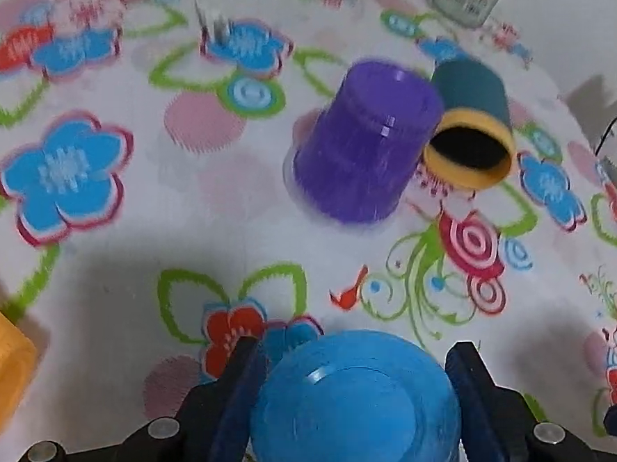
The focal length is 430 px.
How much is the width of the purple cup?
roughly 5.7 centimeters
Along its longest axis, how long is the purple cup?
roughly 9.1 centimeters
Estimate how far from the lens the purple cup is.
roughly 21.0 centimeters
